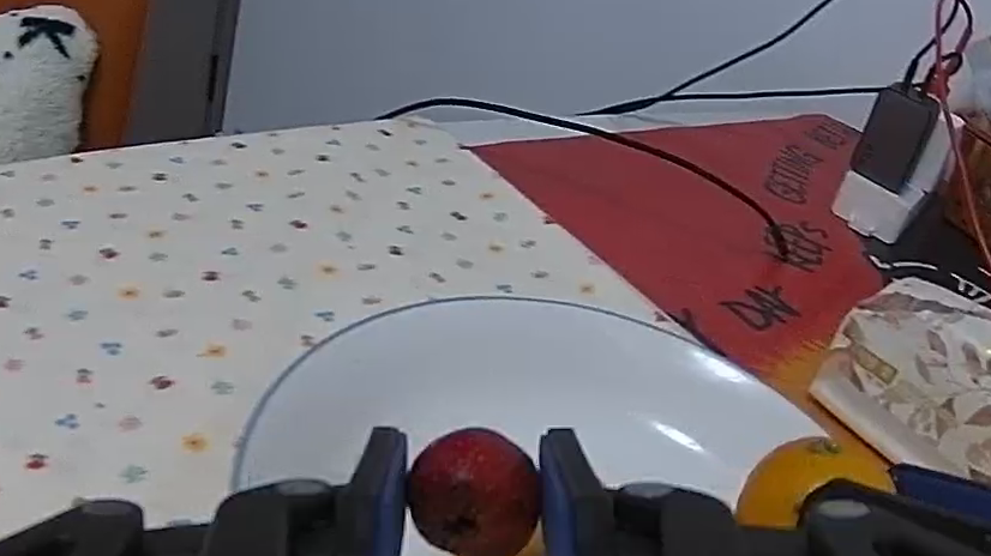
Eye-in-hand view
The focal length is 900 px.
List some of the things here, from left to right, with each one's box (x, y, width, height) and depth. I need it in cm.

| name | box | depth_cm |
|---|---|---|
| orange fruit | [735, 436, 158, 92] | 18.6 |
| white power strip | [833, 115, 118, 127] | 58.7 |
| black power adapter | [851, 84, 90, 109] | 56.4 |

